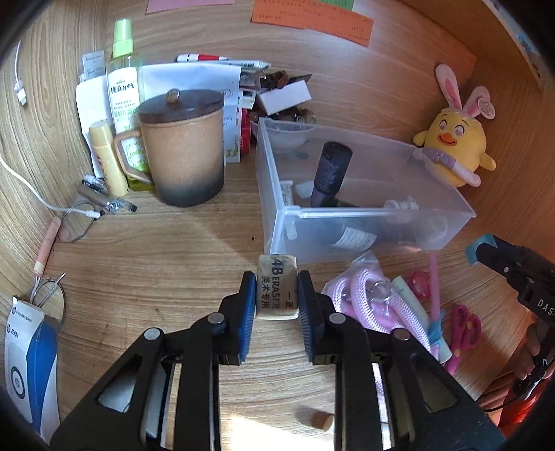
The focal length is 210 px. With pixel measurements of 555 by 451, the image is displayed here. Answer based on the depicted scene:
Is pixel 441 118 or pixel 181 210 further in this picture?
pixel 441 118

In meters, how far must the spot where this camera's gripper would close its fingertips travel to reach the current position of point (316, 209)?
0.05

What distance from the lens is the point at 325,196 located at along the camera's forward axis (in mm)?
195

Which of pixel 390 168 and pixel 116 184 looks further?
pixel 390 168

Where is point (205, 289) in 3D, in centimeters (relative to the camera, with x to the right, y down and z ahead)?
(-6.1, 5.5, 16.7)

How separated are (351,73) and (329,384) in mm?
446

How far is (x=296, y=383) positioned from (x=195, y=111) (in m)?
0.23

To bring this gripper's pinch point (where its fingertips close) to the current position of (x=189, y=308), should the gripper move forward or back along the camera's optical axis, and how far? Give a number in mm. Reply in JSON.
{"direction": "forward", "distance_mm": 23}

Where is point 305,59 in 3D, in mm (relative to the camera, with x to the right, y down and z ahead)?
(46, -280, 280)

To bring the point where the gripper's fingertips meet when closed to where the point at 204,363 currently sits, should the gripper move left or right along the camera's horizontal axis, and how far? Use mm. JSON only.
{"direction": "left", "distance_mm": 22}

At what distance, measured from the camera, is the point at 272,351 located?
0.14 meters

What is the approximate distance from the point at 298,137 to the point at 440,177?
21.3 centimetres

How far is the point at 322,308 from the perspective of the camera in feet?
0.28

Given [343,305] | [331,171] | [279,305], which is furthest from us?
[331,171]

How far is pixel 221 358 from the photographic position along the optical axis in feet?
0.21

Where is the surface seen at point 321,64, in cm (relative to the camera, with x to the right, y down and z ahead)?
(7.6, -27.8, 28.9)

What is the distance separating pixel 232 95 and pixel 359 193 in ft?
0.70

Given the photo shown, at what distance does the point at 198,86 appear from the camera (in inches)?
7.42

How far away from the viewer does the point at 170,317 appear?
14.5cm

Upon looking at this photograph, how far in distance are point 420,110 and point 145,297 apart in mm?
586

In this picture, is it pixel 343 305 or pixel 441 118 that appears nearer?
pixel 343 305

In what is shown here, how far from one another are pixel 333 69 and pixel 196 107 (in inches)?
11.17

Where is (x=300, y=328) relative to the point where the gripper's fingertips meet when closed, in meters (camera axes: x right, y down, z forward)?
(0.018, 0.048, 0.024)

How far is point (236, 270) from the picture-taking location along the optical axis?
0.18 metres

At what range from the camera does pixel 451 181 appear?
0.33 m

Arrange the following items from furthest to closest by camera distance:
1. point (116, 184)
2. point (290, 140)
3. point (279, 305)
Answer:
point (290, 140), point (116, 184), point (279, 305)

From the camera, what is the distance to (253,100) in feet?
0.79
